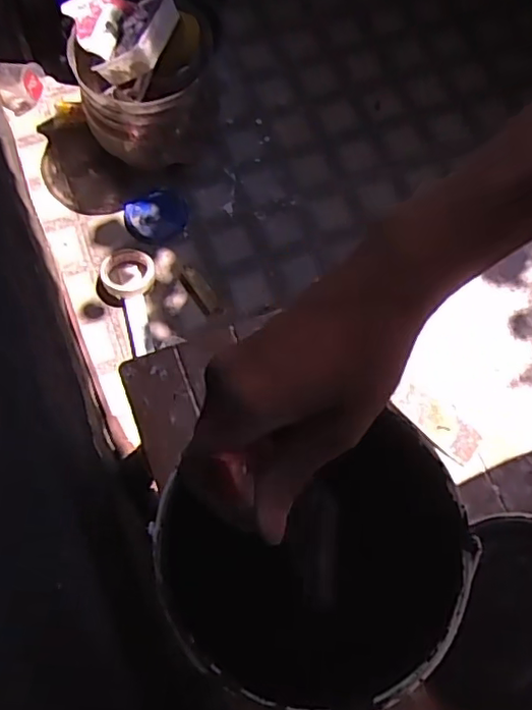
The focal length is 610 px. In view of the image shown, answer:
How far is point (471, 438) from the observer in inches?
22.12

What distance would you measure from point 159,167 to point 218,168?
0.362 feet

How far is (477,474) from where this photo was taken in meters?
0.553

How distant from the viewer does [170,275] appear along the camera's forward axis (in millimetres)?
1082

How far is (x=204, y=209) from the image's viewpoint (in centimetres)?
113.5

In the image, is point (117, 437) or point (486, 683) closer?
point (486, 683)

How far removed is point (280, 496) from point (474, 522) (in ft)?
1.060

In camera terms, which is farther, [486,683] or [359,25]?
[359,25]

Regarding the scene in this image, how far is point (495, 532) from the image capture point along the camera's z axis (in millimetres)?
526

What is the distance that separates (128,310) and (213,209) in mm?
252

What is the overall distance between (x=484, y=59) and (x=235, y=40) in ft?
1.692

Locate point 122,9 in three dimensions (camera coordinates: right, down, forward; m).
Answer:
(-0.232, -0.558, 0.988)

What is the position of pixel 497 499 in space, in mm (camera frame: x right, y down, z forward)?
(209, 130, 548)

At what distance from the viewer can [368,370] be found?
0.852ft

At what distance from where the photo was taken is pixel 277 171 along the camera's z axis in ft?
3.858

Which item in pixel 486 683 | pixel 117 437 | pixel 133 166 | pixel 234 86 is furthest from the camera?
pixel 234 86

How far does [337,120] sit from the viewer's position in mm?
1217

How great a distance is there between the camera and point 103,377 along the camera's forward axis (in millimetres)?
1021

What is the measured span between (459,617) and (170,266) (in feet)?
2.794

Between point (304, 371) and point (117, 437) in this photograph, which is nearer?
point (304, 371)

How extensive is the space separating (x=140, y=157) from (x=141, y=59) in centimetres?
17.7

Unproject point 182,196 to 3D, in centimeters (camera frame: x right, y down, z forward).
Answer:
(-15.5, -29.5, 113.1)

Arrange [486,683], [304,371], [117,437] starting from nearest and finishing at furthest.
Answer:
1. [304,371]
2. [486,683]
3. [117,437]
